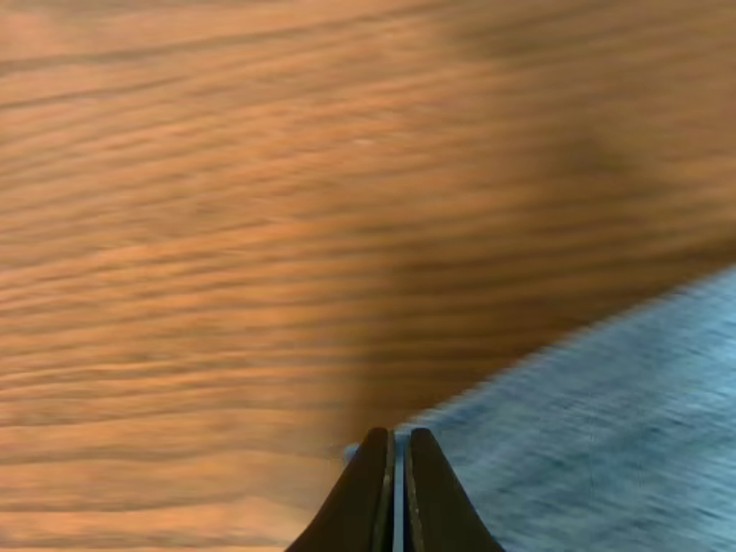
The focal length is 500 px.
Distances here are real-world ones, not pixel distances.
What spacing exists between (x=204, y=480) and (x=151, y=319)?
45 mm

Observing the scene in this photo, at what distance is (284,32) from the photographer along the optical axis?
0.146 m

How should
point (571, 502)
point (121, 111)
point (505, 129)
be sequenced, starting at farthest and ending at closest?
point (121, 111), point (505, 129), point (571, 502)

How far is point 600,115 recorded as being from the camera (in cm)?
11.8

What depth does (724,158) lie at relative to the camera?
109 millimetres

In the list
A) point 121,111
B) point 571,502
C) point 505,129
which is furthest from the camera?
point 121,111

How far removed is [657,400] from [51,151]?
0.600 ft

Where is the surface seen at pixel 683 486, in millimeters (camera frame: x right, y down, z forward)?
(66, 44, 99)

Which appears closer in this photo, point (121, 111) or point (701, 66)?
point (701, 66)

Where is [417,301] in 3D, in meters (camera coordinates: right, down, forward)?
(0.012, 0.006, 0.122)

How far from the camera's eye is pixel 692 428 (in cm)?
10.1

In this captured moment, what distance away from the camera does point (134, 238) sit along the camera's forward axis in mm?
146

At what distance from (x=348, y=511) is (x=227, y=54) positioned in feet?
0.443

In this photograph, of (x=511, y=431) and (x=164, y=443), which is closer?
(x=511, y=431)

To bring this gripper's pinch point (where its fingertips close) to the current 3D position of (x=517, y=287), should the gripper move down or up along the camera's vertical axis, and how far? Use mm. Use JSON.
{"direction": "up", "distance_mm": 31}

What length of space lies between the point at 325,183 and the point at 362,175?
0.010m

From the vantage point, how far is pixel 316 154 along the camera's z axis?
0.136 metres

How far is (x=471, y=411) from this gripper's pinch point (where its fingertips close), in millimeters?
26

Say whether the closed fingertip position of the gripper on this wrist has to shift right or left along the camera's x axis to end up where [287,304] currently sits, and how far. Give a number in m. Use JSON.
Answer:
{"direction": "left", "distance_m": 0.025}

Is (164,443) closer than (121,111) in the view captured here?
Yes

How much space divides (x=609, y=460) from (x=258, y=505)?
82 millimetres

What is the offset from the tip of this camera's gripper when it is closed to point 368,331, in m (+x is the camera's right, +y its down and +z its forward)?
(-0.004, -0.020, 0.029)

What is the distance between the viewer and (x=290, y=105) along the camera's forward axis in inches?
5.56

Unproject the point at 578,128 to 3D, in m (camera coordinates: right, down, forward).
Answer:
(0.052, -0.036, 0.119)

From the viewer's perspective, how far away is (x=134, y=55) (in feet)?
0.521

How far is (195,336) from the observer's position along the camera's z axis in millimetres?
135
